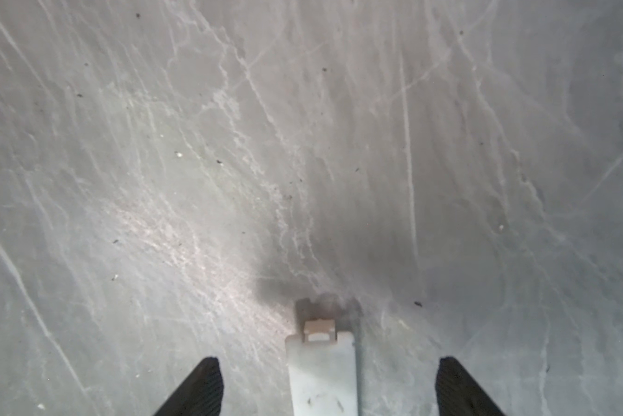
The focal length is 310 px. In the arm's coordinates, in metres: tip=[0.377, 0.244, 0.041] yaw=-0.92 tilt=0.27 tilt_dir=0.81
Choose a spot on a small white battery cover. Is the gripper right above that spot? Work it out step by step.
Small white battery cover: pixel (323, 407)
Going straight down, the gripper lands at: (332, 335)
Offset right in the image ≈ -0.004 m
Offset up in the image ≈ -0.031 m
Image right, in the arm's axes = (cos(yaw), sin(yaw)) = (cos(-0.92), sin(-0.92)) = (0.606, -0.796)
Image up, in the arm's axes = (-sin(yaw), cos(yaw)) = (0.796, 0.606)
Move = offset right × image right + offset up × image up = -0.004 × (0.606, -0.796) + (-0.031) × (0.796, 0.606) = (-0.027, -0.016) m
New position = tip + move = (0.377, 0.244) + (-0.027, -0.016) = (0.350, 0.228) m
Length of the move = √((-0.027)² + (-0.016)²) = 0.031 m
Lined up (within 0.02 m)? 0.031 ≥ 0.02, so no
